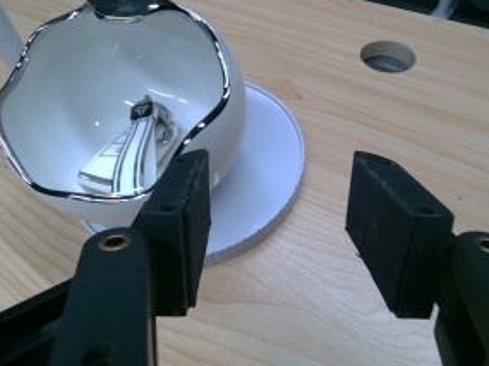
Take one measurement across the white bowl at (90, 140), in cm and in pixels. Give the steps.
Real span ≈ 12.7 cm
Edge pixels: (7, 157), (232, 56)
Span in the image = √((232 − 7)² + (157 − 56)²) = 247 px
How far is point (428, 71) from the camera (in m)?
0.329
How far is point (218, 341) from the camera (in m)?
0.202
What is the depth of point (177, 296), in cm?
7.9
